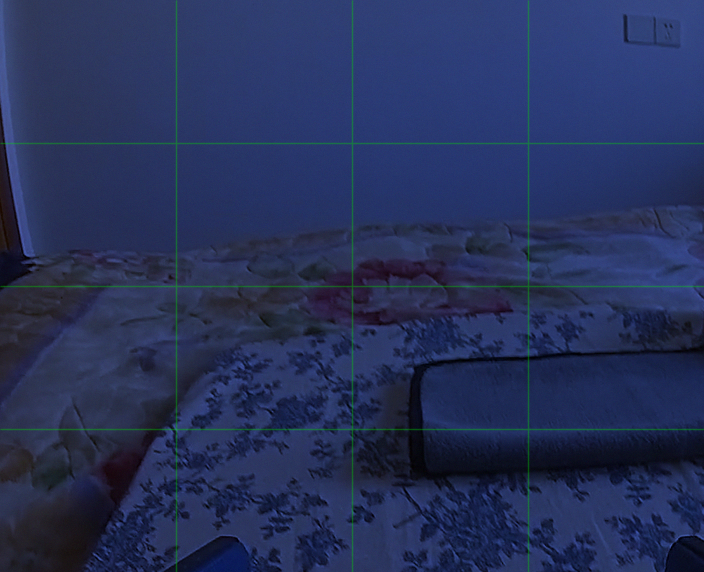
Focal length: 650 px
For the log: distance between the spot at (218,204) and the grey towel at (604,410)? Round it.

60 inches

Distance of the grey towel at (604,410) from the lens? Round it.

17 inches

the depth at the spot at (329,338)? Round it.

25 inches

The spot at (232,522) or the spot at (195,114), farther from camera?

the spot at (195,114)

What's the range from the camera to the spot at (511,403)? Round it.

18 inches

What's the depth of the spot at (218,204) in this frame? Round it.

72 inches

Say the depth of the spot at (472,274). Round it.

34 inches

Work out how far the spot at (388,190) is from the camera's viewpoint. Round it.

70 inches

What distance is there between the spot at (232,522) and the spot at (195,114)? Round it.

61 inches

